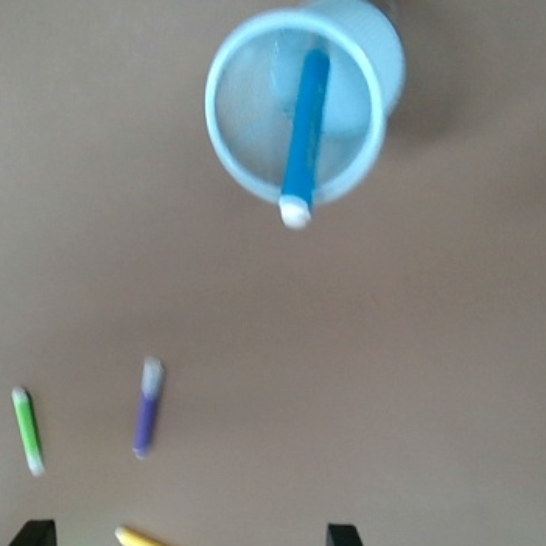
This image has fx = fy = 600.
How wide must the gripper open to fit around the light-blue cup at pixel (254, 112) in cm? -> 12.2 cm.
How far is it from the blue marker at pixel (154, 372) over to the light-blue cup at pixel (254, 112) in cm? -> 29.2 cm.
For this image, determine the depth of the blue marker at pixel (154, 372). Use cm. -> 57.1 cm.
